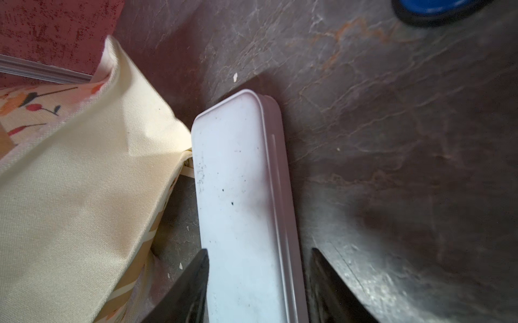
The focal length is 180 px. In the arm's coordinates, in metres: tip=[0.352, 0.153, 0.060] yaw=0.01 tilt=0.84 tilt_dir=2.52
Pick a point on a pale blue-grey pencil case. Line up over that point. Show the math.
Pale blue-grey pencil case: pixel (241, 182)
Where the gripper would land: (280, 246)
Offset right in the picture ~ -0.029 m
Offset up in the picture ~ 0.034 m
Picture right, in the arm's axes = (cos(yaw), sin(yaw)) = (cos(0.01), sin(0.01)) = (1.000, 0.010)
Picture up, in the arm's axes = (-sin(yaw), cos(yaw)) = (-0.010, 1.000)
Move = offset right * picture right + offset up * picture up = -0.029 * (1.000, 0.010) + 0.034 * (-0.010, 1.000) = (-0.029, 0.034) m
New position = tip + move = (0.352, 0.153) + (-0.029, 0.034) = (0.323, 0.187) m
Distance to move = sqrt((-0.029)**2 + 0.034**2) = 0.045 m
Lined up before the move (within 0.02 m)? 0.045 >= 0.02, so no
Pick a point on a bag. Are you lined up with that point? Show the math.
Bag: pixel (70, 182)
Where the gripper would land: (280, 246)
Offset right in the picture ~ -0.147 m
Offset up in the picture ~ 0.030 m
Picture right, in the arm's axes = (cos(yaw), sin(yaw)) = (cos(0.01), sin(0.01)) = (1.000, 0.010)
Picture up, in the arm's axes = (-sin(yaw), cos(yaw)) = (-0.010, 1.000)
Move = offset right * picture right + offset up * picture up = -0.147 * (1.000, 0.010) + 0.030 * (-0.010, 1.000) = (-0.147, 0.029) m
New position = tip + move = (0.352, 0.153) + (-0.147, 0.029) = (0.205, 0.182) m
Distance to move = sqrt((-0.147)**2 + 0.029**2) = 0.150 m
Lined up (within 0.02 m)? 0.150 >= 0.02, so no
